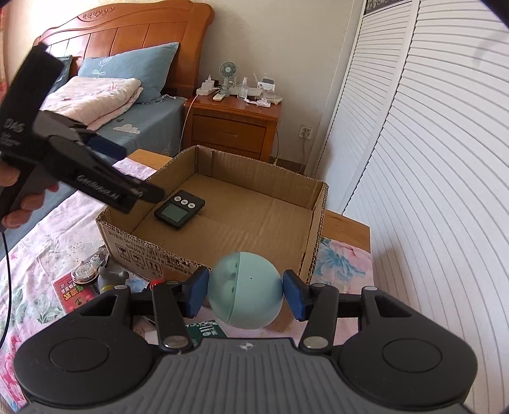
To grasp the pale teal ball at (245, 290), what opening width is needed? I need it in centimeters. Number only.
4.2
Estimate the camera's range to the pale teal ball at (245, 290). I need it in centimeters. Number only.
11.9
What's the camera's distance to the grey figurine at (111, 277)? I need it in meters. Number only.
0.235
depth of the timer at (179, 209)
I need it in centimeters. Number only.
35.1
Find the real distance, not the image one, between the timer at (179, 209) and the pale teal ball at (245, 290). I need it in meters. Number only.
0.258
